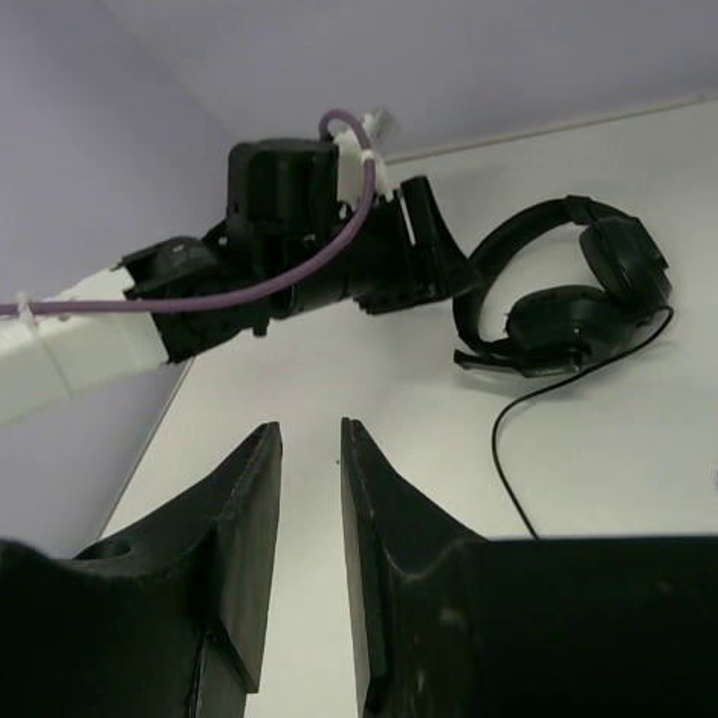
How far left/right must the TCP travel to sit in line with the dark earcup at column 622, row 252 (centimeters)? Answer in JSON. Count right as positive. -> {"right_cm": 21.1}
how far do the fingers have to go forward to get to the dark earcup at column 622, row 252
(Unit: centimeters) Answer in JSON. -> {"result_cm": 24.4}
The headphones left of the gripper? Answer in JSON. -> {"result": false}
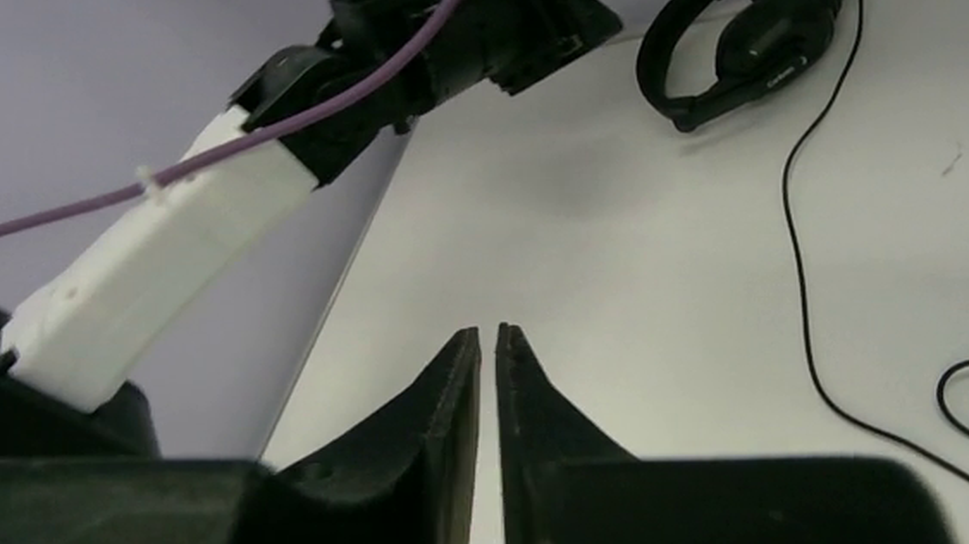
How far left/right must the TCP travel to sit in line with the headphones (centimeters)? Answer in JSON. Count right as positive. -> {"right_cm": 20.6}
how far do the fingers have to go forward to get to the headphones
(Unit: centimeters) Answer in JSON. -> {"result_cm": 36.6}
